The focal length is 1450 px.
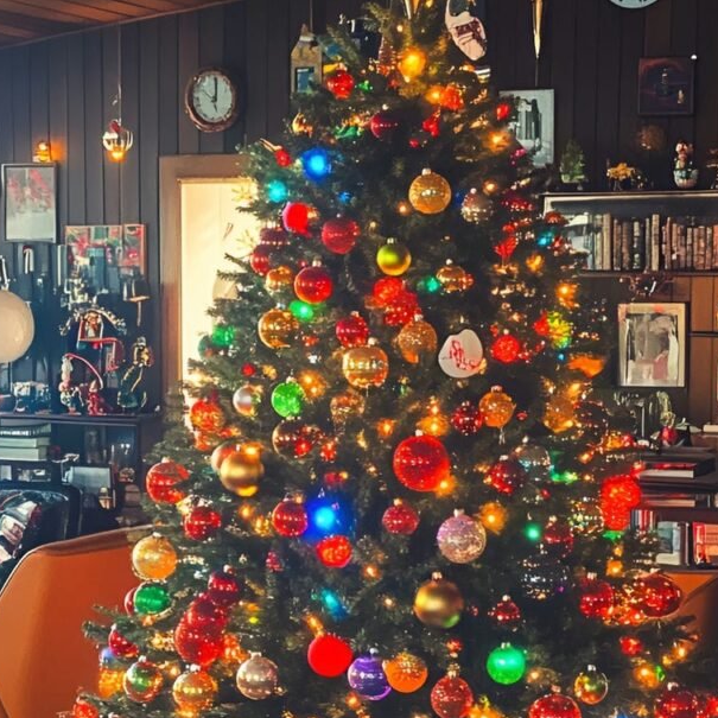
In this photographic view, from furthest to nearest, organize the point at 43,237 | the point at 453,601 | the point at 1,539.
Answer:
the point at 43,237 → the point at 1,539 → the point at 453,601

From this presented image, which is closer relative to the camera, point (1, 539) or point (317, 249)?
point (317, 249)

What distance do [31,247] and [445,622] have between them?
4.60m

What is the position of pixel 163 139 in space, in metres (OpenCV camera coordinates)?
(-0.93, -1.04, 6.87)

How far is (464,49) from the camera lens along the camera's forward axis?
6089 millimetres

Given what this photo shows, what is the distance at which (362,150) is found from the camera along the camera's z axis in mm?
3324

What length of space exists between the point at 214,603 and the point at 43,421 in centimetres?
385

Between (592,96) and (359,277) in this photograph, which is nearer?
(359,277)

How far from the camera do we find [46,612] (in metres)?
4.32

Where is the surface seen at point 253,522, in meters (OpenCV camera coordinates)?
(-0.24, 0.37, 3.28)

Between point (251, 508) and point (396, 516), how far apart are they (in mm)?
370

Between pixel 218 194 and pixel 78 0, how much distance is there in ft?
3.65

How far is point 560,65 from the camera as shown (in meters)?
6.09

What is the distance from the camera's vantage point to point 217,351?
3475 millimetres

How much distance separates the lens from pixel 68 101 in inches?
277

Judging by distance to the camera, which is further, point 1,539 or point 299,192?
point 1,539

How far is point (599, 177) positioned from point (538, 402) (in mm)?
2918

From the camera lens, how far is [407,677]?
3058 mm

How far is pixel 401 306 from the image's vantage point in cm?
319

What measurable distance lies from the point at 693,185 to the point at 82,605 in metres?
2.99

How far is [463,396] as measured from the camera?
10.6ft

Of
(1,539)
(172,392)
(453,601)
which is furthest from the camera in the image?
(1,539)

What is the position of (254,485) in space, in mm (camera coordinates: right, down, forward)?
(-235, 286, 3262)
